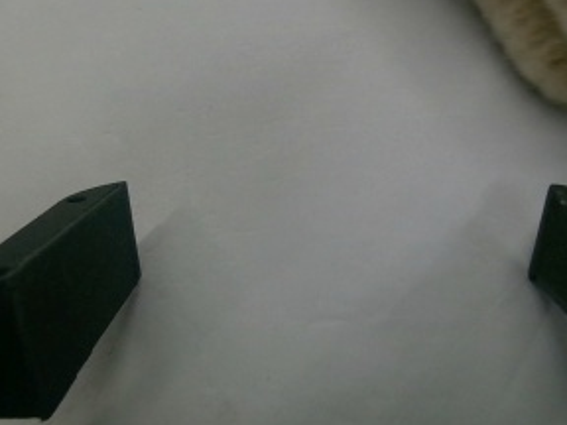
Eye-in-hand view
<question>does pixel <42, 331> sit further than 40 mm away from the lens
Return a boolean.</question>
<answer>true</answer>
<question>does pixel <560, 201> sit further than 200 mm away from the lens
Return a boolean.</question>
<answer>false</answer>
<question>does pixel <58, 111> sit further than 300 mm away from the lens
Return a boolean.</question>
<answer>false</answer>
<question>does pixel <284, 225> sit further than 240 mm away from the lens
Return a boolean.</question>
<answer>false</answer>
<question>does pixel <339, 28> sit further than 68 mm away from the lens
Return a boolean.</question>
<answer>true</answer>
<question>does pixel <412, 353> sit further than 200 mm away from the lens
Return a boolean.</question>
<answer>false</answer>
